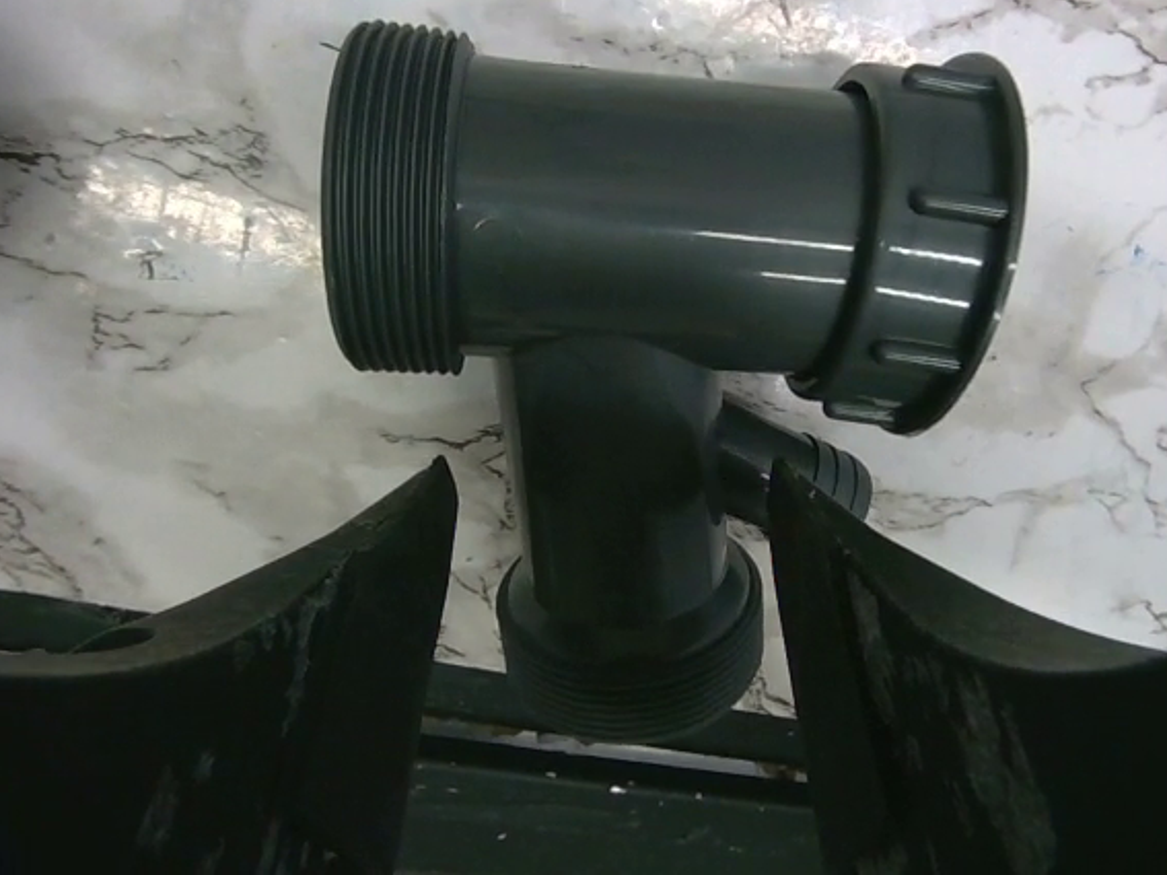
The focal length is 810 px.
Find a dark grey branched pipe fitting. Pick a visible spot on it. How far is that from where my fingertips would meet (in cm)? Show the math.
Where the fingertips would meet: pixel (610, 492), depth ≈ 14.9 cm
Dark grey branched pipe fitting: pixel (626, 235), depth ≈ 12.1 cm
Ahead = object depth - fingertip depth = 12.1 - 14.9 = -2.8 cm
Right of the fingertips ≈ 0.4 cm
Down from the fingertips ≈ -4.2 cm
Straight-line distance = sqrt(ahead^2 + right^2 + down^2) = sqrt((-2.8)^2 + 0.4^2 + (-4.2)^2) = 5.1 cm
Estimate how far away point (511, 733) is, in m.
0.230
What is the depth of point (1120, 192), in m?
0.192
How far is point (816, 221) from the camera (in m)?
0.125
